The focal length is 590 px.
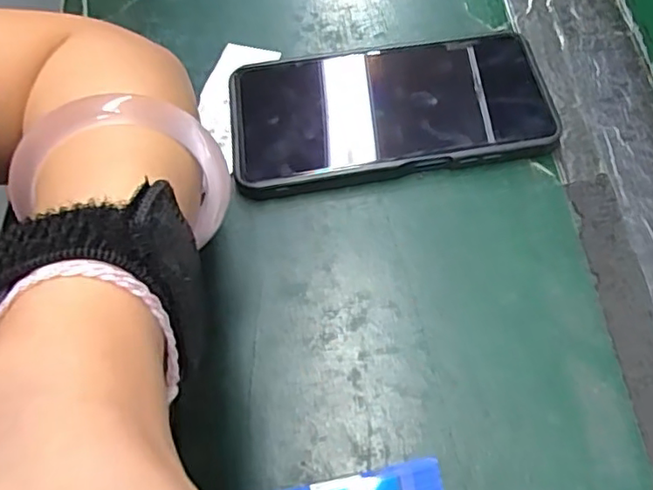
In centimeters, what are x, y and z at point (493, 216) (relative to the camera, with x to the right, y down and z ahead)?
(8.4, -1.4, 28.5)

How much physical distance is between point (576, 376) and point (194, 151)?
0.589 ft

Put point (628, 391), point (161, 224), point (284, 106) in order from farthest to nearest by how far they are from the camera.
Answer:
point (284, 106) → point (628, 391) → point (161, 224)

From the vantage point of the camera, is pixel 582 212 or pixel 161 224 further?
pixel 582 212

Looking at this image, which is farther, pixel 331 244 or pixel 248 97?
pixel 248 97

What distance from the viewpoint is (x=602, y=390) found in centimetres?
24.3

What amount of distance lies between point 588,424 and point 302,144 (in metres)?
0.182

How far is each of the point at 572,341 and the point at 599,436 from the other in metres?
0.038

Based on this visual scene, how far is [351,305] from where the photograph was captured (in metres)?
0.272

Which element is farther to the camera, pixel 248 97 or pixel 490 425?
pixel 248 97

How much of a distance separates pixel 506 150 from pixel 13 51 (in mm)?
218

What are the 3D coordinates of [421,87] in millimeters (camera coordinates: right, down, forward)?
(52, -86, 312)

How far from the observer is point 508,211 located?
11.22 inches

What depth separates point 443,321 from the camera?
0.265 metres

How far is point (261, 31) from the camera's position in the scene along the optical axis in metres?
0.356

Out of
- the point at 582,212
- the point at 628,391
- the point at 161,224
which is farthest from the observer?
the point at 582,212

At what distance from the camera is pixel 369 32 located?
0.347 meters

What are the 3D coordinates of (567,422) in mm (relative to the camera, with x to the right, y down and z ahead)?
(99, 72, 240)

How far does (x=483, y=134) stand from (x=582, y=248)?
0.074 meters

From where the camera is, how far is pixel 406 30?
0.338 metres

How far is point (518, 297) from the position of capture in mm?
264

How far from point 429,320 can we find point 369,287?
3.1 cm

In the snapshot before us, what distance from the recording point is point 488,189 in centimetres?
29.2
